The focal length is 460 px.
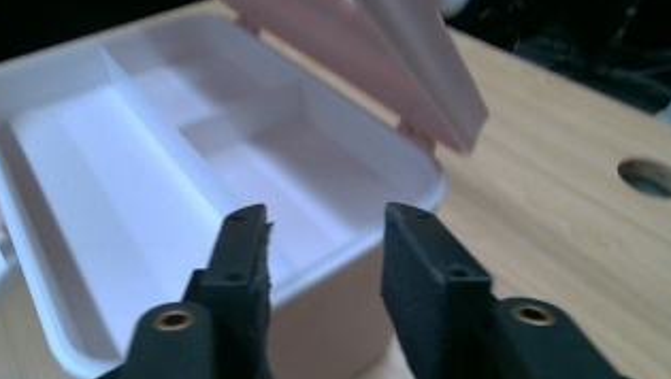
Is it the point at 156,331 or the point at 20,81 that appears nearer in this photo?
the point at 156,331

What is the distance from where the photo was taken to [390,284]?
96 mm

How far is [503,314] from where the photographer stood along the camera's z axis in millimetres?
69

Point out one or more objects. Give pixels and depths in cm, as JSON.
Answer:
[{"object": "white tray", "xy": [158, 154], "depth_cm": 23.2}]

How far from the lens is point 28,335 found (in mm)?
263

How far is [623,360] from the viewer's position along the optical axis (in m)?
0.278

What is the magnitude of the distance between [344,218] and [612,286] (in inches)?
8.27

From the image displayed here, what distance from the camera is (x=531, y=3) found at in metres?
1.905

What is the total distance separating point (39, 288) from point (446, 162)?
1.068 feet

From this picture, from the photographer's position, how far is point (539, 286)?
31.3 cm

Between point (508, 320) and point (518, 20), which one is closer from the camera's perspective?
point (508, 320)

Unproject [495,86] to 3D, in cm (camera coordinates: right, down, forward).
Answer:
(15.9, -10.4, 49.1)

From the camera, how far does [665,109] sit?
1585 millimetres

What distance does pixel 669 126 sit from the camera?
451mm

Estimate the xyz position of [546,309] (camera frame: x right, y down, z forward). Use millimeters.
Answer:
(31, 18, 70)

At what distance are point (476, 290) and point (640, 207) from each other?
365mm

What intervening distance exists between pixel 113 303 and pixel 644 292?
0.318m
